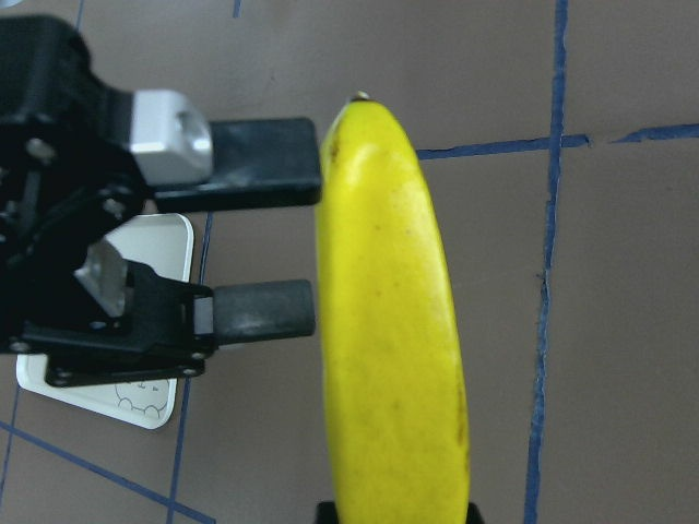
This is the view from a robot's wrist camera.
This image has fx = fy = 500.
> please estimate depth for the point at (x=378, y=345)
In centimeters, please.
15.7
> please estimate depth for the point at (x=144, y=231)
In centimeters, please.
68.9
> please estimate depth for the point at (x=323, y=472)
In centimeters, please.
48.7
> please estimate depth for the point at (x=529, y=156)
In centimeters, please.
42.2
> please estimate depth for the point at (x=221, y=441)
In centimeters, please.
56.4
